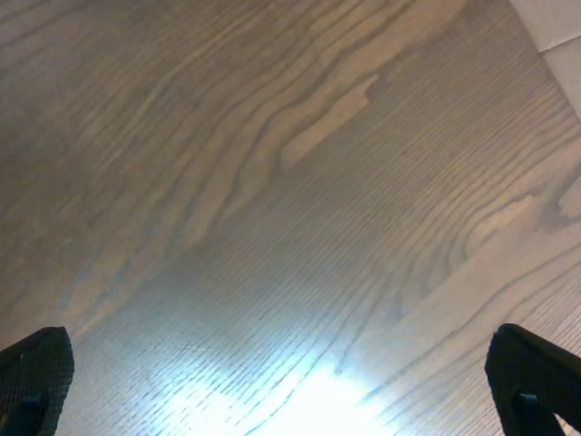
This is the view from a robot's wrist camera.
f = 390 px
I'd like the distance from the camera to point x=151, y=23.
approximately 31.3 centimetres
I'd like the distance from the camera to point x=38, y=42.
approximately 29.6 centimetres
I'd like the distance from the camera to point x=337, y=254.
approximately 35.9 centimetres
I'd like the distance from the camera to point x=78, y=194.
approximately 30.9 centimetres
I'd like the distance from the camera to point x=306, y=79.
approximately 34.3 centimetres
